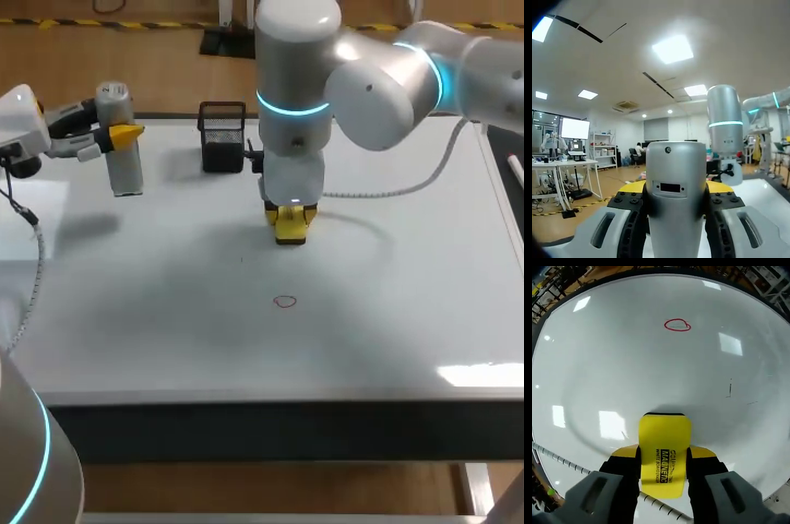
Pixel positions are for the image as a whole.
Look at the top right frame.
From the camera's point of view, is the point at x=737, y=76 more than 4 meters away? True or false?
false
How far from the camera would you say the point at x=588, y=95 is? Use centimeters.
About 315.3 centimeters.
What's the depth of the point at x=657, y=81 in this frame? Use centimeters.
That's 282.5 centimeters.
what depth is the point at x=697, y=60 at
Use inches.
Somewhere near 76.6 inches.
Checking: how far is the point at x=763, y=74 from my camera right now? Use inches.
70.1 inches.
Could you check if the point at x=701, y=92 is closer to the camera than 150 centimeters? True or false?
false
